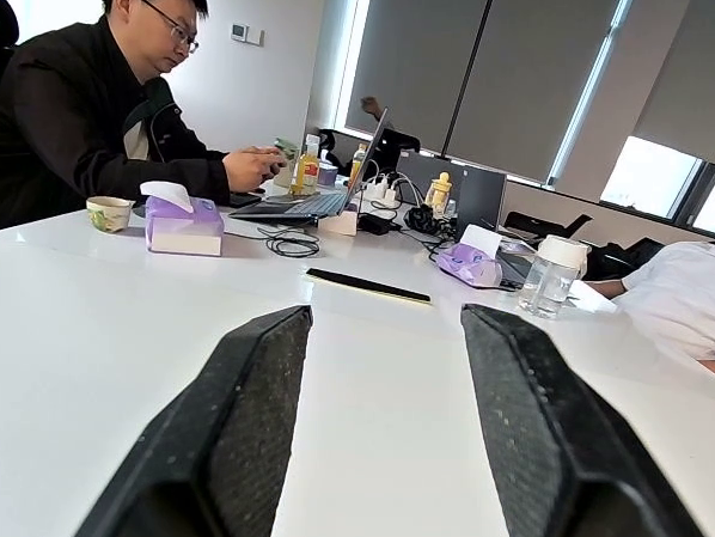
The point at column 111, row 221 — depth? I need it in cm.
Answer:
Approx. 56.8 cm.
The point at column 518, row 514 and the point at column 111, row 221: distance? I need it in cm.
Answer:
Approx. 65.2 cm.
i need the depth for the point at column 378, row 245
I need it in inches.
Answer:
Approx. 34.9 in.
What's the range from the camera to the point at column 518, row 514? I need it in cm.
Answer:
Approx. 6.2 cm.
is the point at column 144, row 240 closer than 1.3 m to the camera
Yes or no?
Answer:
Yes.
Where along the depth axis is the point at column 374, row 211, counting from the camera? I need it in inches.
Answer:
Approx. 47.7 in.
